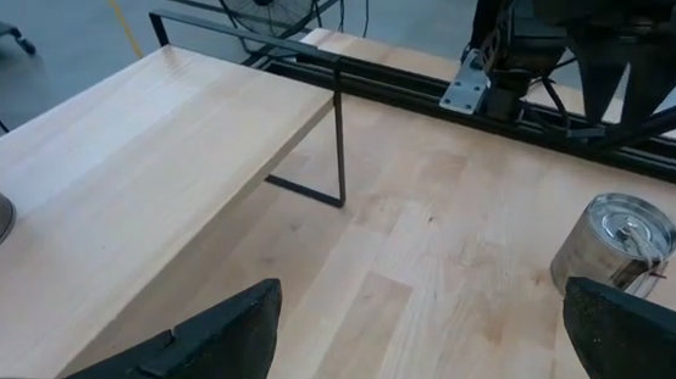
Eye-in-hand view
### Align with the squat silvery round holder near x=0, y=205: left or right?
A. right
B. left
B.

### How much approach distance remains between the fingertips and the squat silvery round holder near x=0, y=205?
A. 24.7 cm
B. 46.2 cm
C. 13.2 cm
C.

